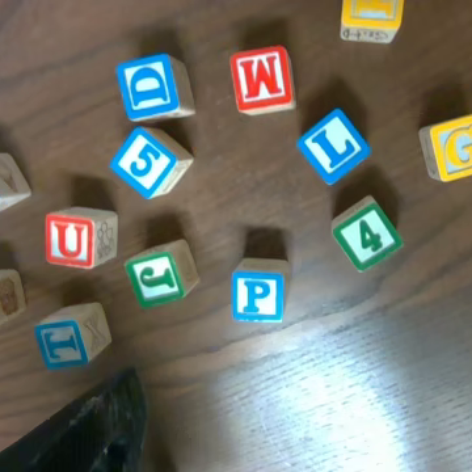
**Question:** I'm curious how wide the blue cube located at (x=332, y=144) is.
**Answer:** 0.030 m

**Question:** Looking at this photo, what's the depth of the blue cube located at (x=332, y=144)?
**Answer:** 0.229 m

